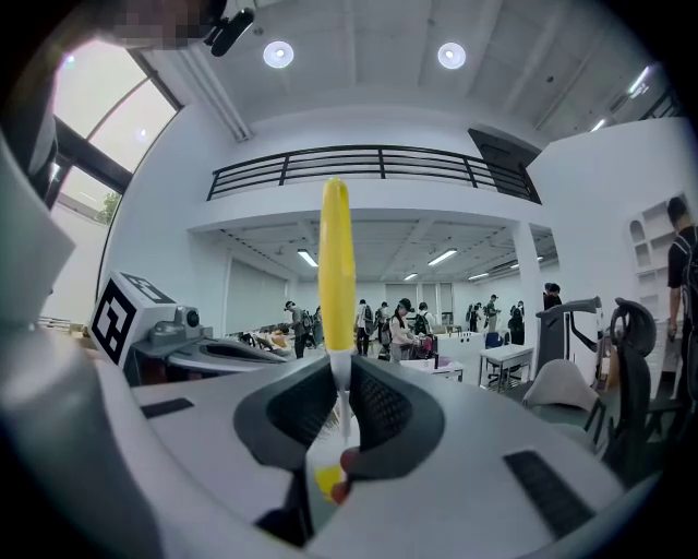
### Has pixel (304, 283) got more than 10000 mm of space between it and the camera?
no

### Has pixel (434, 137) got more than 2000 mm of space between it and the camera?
yes

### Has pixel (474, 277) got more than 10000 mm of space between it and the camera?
no

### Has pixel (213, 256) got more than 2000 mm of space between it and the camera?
yes

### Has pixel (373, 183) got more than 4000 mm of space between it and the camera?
no

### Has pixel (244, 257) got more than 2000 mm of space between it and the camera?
yes

